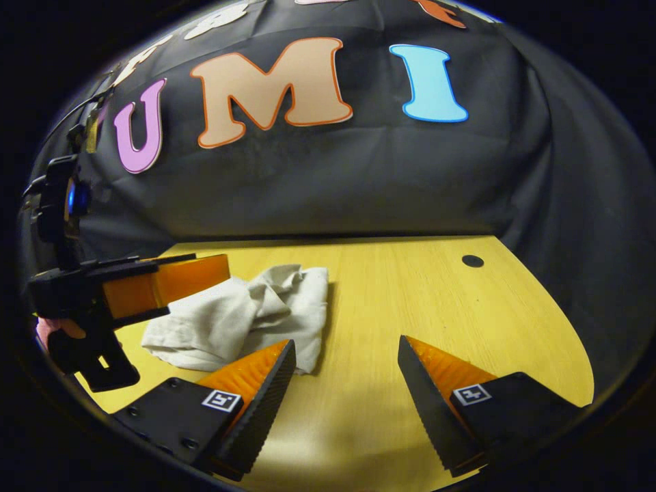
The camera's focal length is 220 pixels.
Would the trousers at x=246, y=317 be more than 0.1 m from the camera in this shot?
yep
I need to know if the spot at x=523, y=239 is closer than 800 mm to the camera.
yep
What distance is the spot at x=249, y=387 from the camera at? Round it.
roughly 8 cm
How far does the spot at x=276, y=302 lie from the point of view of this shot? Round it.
roughly 26 cm
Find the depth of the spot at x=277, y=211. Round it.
roughly 52 cm
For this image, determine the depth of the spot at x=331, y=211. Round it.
roughly 51 cm
